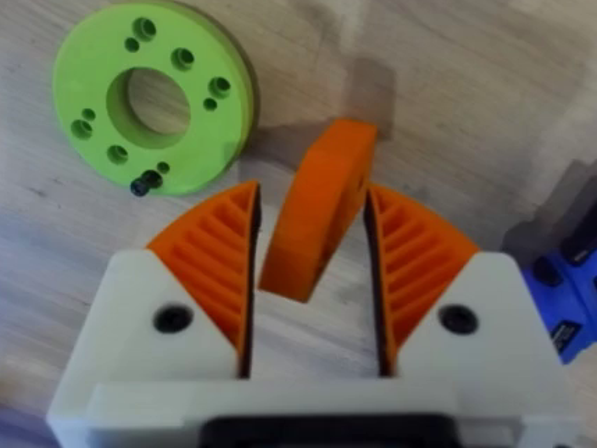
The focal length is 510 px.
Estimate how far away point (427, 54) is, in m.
0.24
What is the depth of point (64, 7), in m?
0.24
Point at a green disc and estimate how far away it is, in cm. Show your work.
Position in the image: (149, 35)
Edge pixels: (54, 98), (252, 98)
Size in the image = 252 − 54 = 198 px
Actual size ≈ 9.2 cm
Distance from the camera = focal length × actual size ÷ size in the image = 510 × 9.2 ÷ 198 = 23.7 cm
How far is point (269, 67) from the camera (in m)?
0.24
